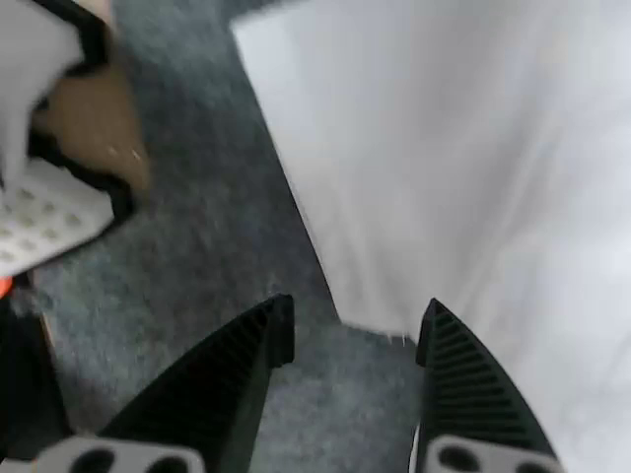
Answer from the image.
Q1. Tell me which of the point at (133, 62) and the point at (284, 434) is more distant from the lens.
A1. The point at (284, 434)

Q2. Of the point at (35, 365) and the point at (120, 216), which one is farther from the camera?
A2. The point at (35, 365)

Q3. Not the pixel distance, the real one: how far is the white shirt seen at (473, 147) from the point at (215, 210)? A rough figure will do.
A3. 4 in

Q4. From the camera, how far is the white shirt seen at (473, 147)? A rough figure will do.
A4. 6 in

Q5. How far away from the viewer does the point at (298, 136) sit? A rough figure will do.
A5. 6 in

